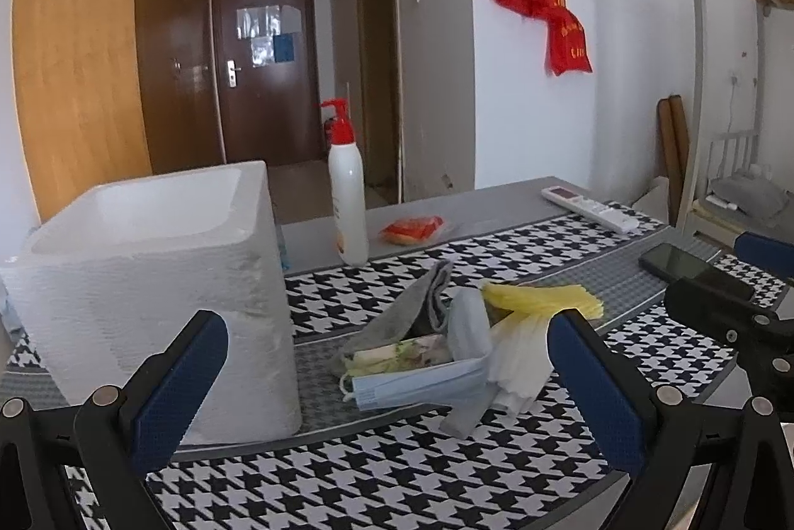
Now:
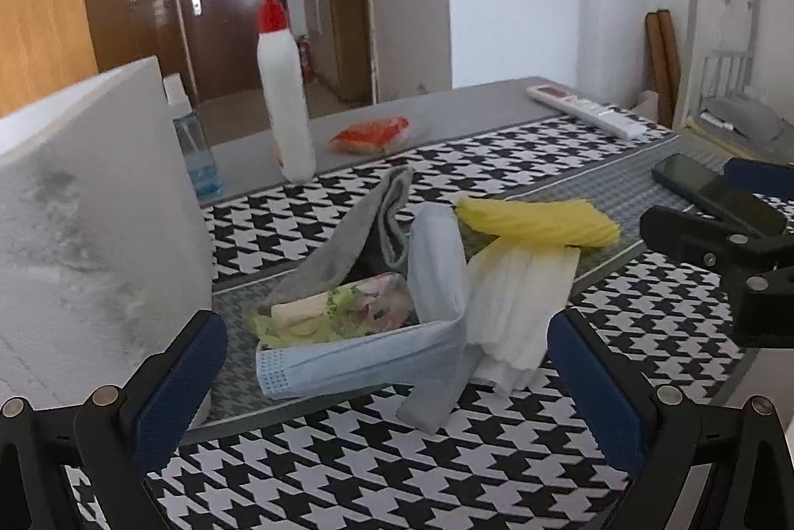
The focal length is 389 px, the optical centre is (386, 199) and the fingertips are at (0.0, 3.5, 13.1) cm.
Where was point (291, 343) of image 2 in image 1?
[372, 373]
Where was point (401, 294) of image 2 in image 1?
[443, 349]
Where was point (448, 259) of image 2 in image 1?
[477, 321]
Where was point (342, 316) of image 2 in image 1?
[403, 362]
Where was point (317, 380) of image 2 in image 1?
[393, 395]
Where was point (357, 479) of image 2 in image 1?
[412, 468]
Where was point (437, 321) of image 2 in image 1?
[470, 358]
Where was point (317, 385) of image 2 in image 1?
[393, 398]
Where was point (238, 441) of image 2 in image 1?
[322, 446]
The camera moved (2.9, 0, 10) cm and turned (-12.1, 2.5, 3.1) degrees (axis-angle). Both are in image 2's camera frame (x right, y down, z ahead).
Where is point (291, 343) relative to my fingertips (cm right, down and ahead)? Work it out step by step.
In image 1: (372, 373)
Lens distortion: too large to triangulate
Depth by eye ~ 17.9 cm
Right of the camera ~ -4.7 cm
Down from the camera ~ 7.1 cm
Offset = (right, down, depth) - fingertips = (-4.7, 7.1, 17.9) - (0.0, 3.5, 13.1) = (-4.7, 3.6, 4.8) cm
Between the fingers? no
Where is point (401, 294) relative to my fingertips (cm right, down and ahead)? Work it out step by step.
In image 1: (443, 349)
Lens distortion: too large to triangulate
Depth by eye ~ 21.8 cm
Right of the camera ~ 0.9 cm
Down from the camera ~ 5.5 cm
Offset = (right, down, depth) - fingertips = (0.9, 5.5, 21.8) - (0.0, 3.5, 13.1) = (0.9, 2.0, 8.7) cm
Between the fingers? no
